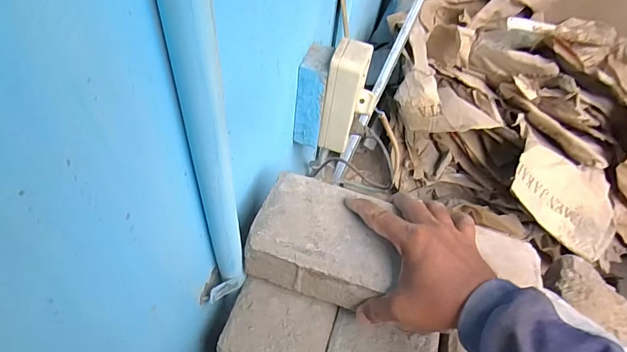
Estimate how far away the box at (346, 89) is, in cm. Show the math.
Edge pixels: (358, 41), (338, 153)
Physical size ≈ 14.9 cm
Size in pixels = √((358 − 338)² + (153 − 41)²) = 114 px
Focal length ≈ 420 px
Depth = focal length × physical size / size in pixels = 420 × 14.9 / 114 = 54.9 cm
